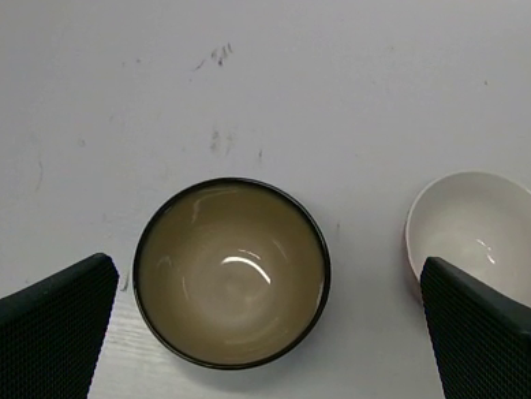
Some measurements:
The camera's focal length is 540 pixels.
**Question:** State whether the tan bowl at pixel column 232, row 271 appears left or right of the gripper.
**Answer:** left

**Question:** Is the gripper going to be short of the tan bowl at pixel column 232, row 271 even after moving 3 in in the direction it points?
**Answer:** yes

